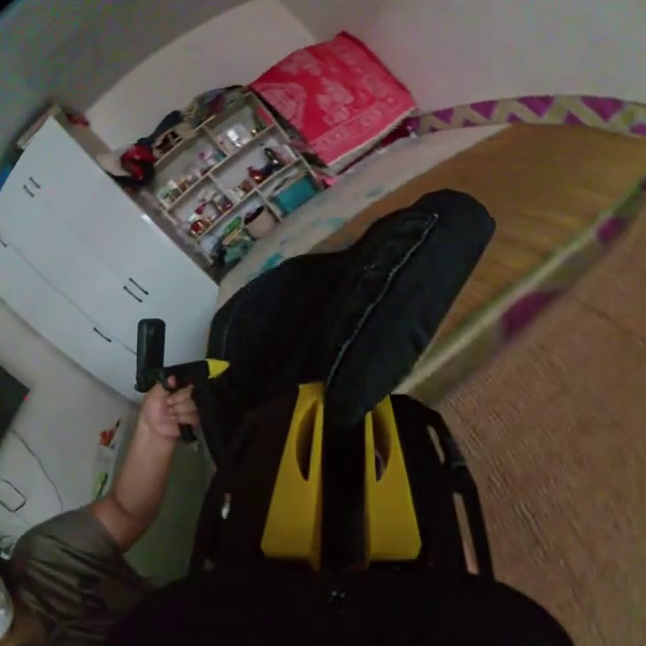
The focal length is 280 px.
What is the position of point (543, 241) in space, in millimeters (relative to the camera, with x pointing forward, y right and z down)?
(560, 523, -229)

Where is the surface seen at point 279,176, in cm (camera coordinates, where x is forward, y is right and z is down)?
(320.1, -52.9, -175.0)

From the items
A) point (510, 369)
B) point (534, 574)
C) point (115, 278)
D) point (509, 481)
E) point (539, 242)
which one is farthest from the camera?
point (115, 278)

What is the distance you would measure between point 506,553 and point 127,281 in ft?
10.600

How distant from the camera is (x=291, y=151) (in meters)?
3.009

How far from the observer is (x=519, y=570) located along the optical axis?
193 millimetres

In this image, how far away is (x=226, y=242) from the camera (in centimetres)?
318.5

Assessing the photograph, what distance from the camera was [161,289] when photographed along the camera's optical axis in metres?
2.673

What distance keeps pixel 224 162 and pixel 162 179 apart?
0.760 metres

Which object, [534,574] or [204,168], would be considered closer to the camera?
[534,574]

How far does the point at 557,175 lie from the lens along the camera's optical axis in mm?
737

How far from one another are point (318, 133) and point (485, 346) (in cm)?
290.9

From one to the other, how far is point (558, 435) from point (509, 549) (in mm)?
170

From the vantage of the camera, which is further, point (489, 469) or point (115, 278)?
point (115, 278)

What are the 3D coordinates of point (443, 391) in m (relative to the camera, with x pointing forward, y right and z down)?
(0.452, 0.208, 0.113)

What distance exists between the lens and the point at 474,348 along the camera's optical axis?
0.475 m

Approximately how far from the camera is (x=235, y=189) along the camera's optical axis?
10.212 feet

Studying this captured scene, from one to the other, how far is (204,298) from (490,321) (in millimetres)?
2834

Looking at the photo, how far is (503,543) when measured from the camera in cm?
22.9

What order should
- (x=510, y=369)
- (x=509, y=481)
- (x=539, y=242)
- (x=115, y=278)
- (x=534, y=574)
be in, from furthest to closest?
(x=115, y=278) → (x=539, y=242) → (x=510, y=369) → (x=509, y=481) → (x=534, y=574)

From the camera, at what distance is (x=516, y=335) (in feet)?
1.435

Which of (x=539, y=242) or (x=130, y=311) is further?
(x=130, y=311)

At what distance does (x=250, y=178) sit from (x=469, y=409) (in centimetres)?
344.6
